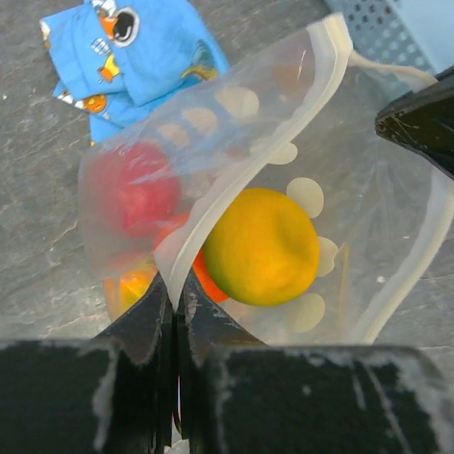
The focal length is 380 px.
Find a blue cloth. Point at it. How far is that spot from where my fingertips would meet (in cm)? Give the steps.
Where the fingertips would meet: pixel (175, 271), depth ≈ 14.9 cm
Blue cloth: pixel (128, 49), depth ≈ 38.9 cm
Ahead = object depth − fingertip depth = 38.9 − 14.9 = 24.0 cm
Right of the fingertips ≈ -5.3 cm
Down from the fingertips ≈ -19.9 cm
Straight-line distance = √(ahead² + right² + down²) = √(24.0² + (-5.3)² + (-19.9)²) = 31.6 cm
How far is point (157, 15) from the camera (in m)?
0.377
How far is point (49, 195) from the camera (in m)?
0.400
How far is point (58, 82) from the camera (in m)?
0.414
